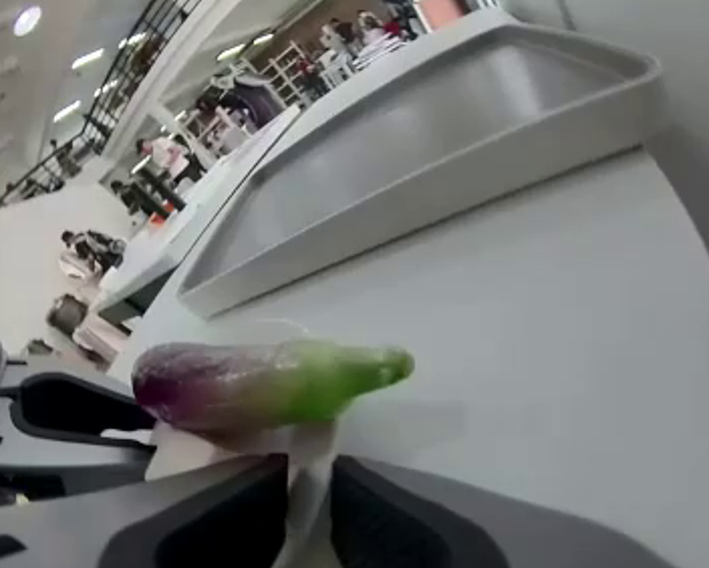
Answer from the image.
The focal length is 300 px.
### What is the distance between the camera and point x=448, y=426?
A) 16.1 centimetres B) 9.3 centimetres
B)

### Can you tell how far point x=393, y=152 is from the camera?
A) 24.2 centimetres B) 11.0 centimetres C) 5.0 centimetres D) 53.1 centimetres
A)

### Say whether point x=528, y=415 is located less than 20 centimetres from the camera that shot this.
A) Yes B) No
A)

